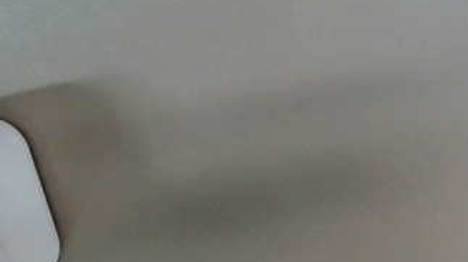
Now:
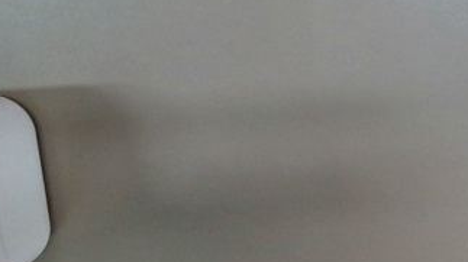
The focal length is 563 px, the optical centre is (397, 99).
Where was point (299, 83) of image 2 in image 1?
[285, 61]
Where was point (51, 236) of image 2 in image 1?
[61, 247]
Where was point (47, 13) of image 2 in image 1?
[20, 24]
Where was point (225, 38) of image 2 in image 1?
[203, 25]
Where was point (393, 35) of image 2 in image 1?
out of view
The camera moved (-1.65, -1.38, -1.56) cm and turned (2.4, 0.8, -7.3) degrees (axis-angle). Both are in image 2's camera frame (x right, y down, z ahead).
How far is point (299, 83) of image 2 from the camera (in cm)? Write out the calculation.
In image 1: (285, 61)
Lens distortion: small
Corrected for the turn = (285, 61) rotated by (-2.4, -0.8, 7.3) degrees = (281, 70)
Shift in x = 281 − 299 = -18 px
Pixels from centre = 281 − 397 = -116 px
Depth = (focal length × move right − pixels from centre × move ahead) / shift = (563 × (-1.65) − (-116) × (-1.56)) / (-18) = (-928.95 − 180.96) / (-18) = -1109.91 / (-18) = 61.7 cm
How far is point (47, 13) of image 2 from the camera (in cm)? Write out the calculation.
In image 1: (20, 24)
Lens distortion: too large to triangulate
Estimated depth ≈ 60.8 cm
